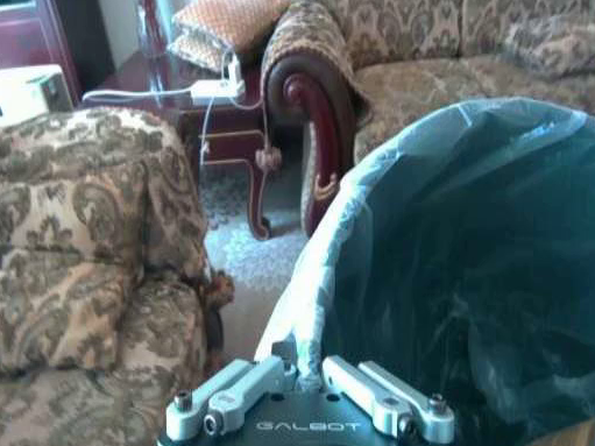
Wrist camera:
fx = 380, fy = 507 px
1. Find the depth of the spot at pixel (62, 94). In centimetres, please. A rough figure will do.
The camera is 167 centimetres from the spot at pixel (62, 94).
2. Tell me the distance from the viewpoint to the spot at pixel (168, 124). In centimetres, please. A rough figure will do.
It's about 93 centimetres away.
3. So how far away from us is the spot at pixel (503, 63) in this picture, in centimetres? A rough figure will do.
Estimated at 165 centimetres.
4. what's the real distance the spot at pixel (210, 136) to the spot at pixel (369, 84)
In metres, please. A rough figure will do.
Roughly 0.70 metres.
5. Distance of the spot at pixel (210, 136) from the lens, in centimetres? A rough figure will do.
That's 150 centimetres.
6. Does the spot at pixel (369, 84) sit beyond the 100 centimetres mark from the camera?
Yes
